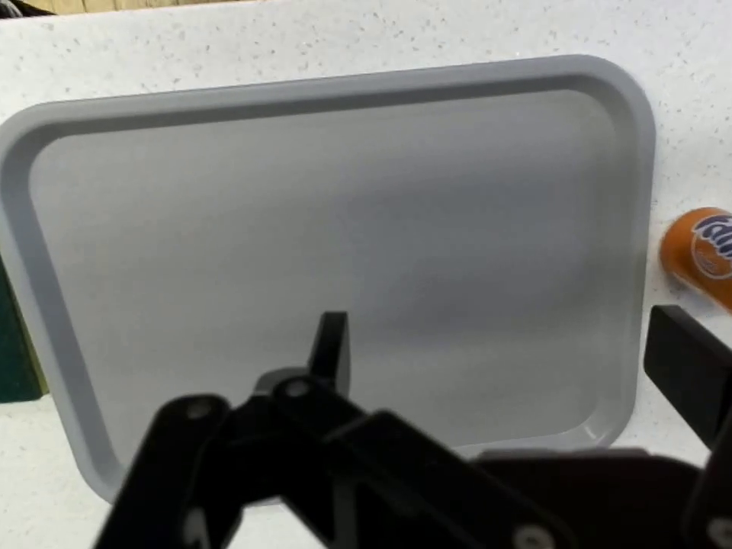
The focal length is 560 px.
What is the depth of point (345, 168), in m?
0.36
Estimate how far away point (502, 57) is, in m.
0.34
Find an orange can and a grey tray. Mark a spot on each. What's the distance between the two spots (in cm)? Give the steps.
Orange can: at (731, 262), depth ≈ 32.7 cm
Grey tray: at (328, 228), depth ≈ 37.1 cm
Difference across the image ≈ 24.3 cm
Depth difference = 37.1 - 32.7 = 4.4 cm
Straight-line distance = √(difference across the image² + depth difference²) = √(24.3² + 4.4²) = 24.7 cm
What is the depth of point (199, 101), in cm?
32.4
